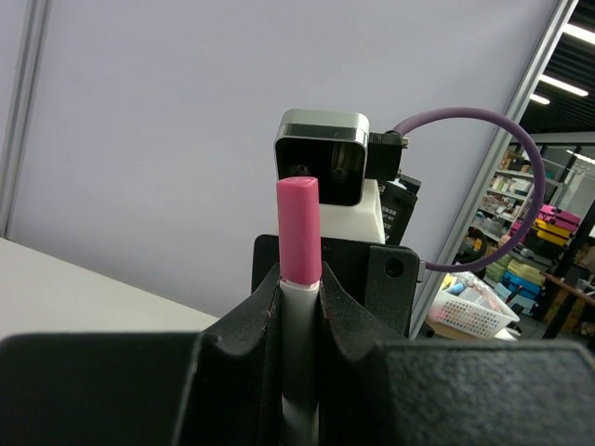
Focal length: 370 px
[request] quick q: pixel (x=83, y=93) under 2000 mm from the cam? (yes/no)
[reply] yes
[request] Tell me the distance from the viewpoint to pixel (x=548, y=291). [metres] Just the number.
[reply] 4.137
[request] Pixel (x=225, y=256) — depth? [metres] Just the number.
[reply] 0.875
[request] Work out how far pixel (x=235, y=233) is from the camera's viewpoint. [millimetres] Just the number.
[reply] 861
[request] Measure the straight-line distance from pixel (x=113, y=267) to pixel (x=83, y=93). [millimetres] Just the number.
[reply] 409
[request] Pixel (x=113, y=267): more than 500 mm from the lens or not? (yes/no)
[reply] yes
